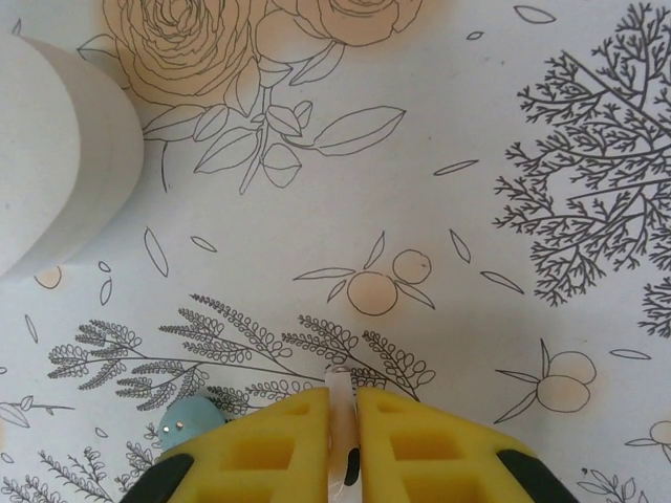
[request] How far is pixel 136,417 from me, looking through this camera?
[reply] About 4.5in.
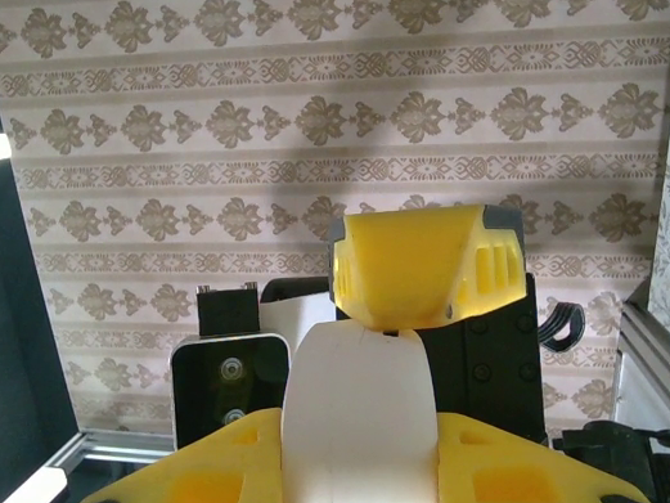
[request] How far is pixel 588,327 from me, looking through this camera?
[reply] About 28.2in.
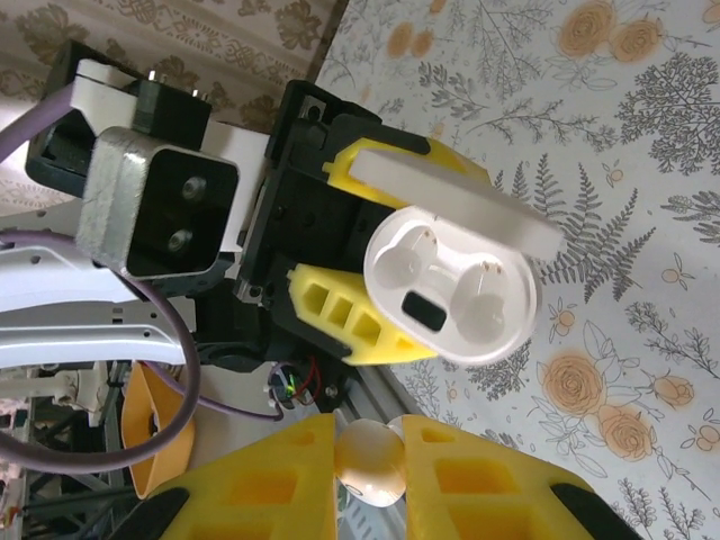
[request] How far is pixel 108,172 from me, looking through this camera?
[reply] About 4.9in.
